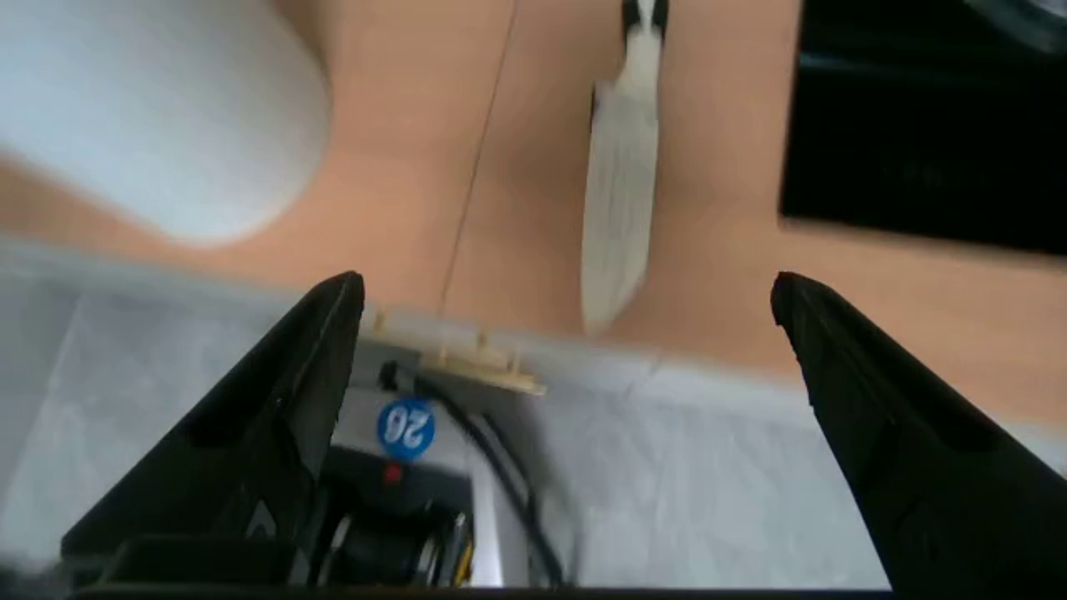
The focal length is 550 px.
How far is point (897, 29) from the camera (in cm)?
37.8
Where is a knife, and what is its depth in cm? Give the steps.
Pixel: (621, 184)
Edge pixels: (589, 164), (656, 169)
Size in pixels = √((656 − 589)² + (169 − 164)²) = 67 px
Physical size ≈ 4.6 cm
Depth = focal length × physical size ÷ size in pixels = 550 × 4.6 ÷ 67 = 37.8 cm
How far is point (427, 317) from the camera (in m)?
0.358
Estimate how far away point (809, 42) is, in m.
0.382
